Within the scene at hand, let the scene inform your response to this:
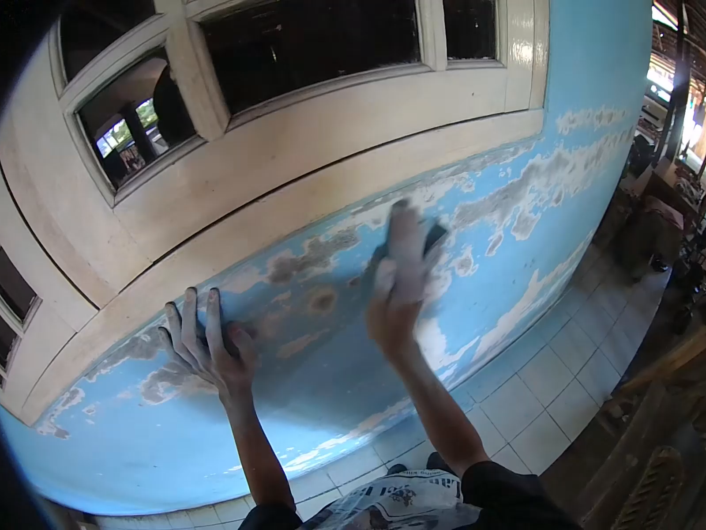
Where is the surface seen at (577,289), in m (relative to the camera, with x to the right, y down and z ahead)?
(1.607, 0.175, 1.462)

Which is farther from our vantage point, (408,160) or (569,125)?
(569,125)

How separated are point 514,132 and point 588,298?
191.3 cm

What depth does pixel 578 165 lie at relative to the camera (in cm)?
42.0

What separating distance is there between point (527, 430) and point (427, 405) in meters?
1.291

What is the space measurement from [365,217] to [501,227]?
279mm

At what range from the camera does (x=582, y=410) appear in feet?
3.230

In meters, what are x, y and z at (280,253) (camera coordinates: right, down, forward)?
(-0.070, -0.011, 0.253)

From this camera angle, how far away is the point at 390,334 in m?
0.311

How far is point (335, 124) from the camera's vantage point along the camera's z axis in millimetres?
194

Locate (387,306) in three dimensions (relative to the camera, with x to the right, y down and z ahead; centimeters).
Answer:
(3.8, 4.7, 30.0)

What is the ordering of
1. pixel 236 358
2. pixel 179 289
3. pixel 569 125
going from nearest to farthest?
pixel 179 289 < pixel 236 358 < pixel 569 125

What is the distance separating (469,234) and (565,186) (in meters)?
0.330

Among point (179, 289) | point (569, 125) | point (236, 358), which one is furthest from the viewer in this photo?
point (569, 125)

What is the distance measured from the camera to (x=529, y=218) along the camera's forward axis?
44.7 cm

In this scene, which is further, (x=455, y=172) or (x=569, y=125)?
(x=569, y=125)

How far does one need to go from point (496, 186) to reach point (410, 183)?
156 mm

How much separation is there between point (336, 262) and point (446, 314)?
0.344 meters

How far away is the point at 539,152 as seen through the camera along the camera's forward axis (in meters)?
0.326

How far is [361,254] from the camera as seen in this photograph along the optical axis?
300mm

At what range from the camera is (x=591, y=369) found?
111.4 cm

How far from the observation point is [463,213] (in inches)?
13.30
